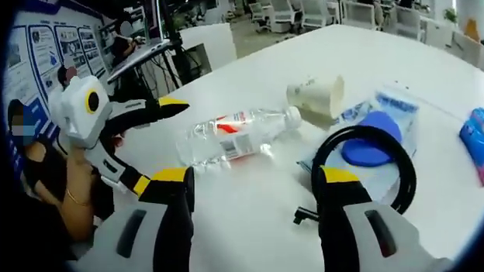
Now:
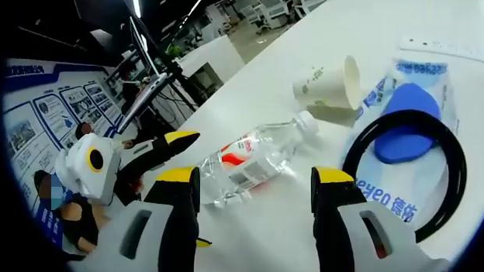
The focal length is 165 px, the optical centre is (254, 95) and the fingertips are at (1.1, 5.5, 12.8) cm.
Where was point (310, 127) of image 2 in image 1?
[295, 121]
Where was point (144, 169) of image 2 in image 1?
[130, 125]
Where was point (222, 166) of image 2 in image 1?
[216, 132]
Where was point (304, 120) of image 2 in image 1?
[292, 114]
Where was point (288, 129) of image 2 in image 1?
[276, 117]
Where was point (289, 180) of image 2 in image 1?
[267, 159]
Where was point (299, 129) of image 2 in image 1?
[285, 120]
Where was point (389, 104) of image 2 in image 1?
[361, 122]
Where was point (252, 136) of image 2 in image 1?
[247, 114]
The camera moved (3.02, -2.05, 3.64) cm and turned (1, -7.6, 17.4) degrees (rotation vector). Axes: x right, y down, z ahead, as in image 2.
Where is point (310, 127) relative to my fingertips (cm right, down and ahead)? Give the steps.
In image 1: (295, 121)
Lens distortion: too large to triangulate
Estimated depth ≈ 17.6 cm
Right of the camera ≈ 6.3 cm
Down from the camera ≈ 3.6 cm
Offset = (right, down, depth) − fingertips = (6.3, 3.6, 17.6) − (1.1, 5.5, 12.8) = (5.2, -1.9, 4.8) cm
Would closing now pinch that exact spot? no
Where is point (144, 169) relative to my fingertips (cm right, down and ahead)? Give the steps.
In image 1: (130, 125)
Lens distortion: too large to triangulate
Estimated depth ≈ 17.5 cm
Right of the camera ≈ -15.4 cm
Down from the camera ≈ 10.3 cm
Offset = (right, down, depth) − fingertips = (-15.4, 10.3, 17.5) − (1.1, 5.5, 12.8) = (-16.5, 4.8, 4.7) cm
Would closing now pinch that exact spot? no
